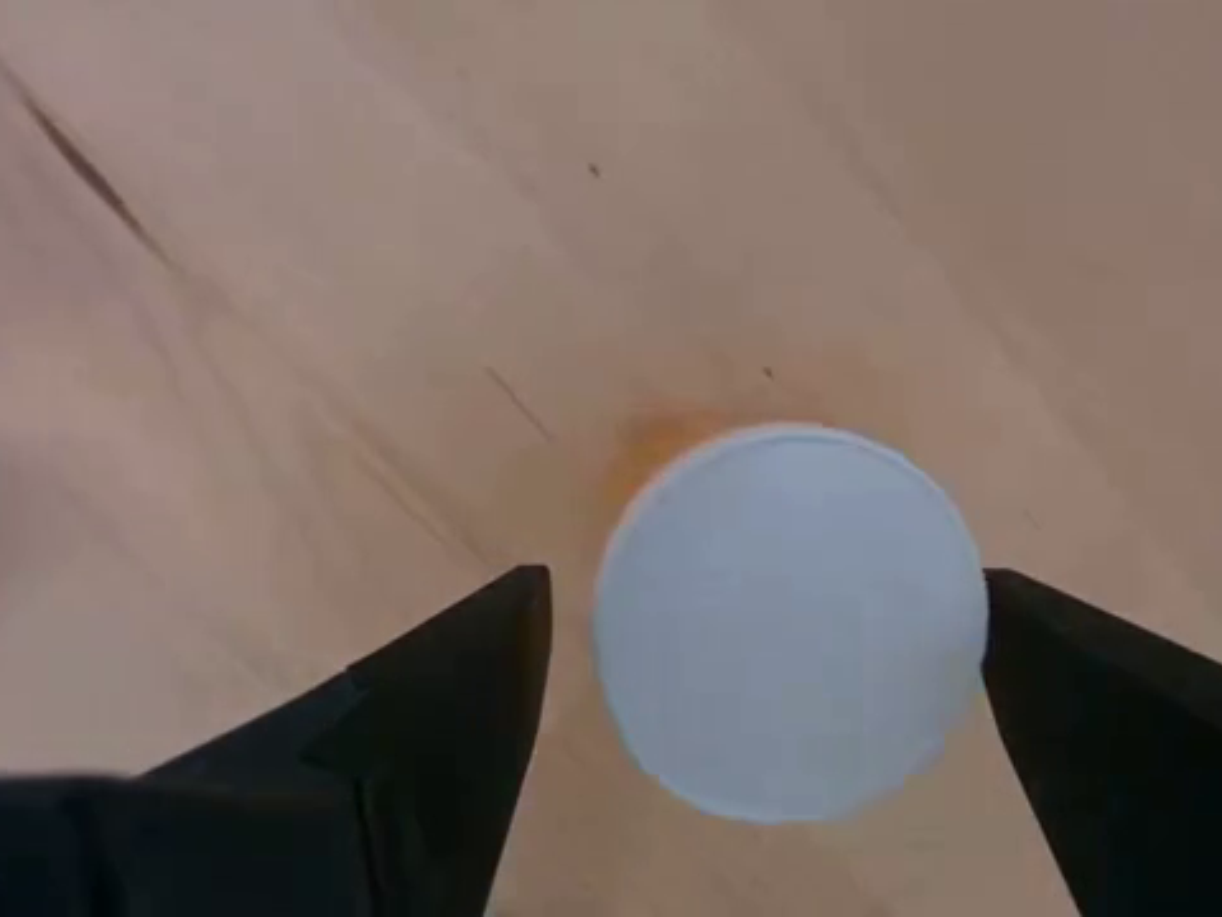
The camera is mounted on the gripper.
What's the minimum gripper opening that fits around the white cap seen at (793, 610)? 1.7 inches
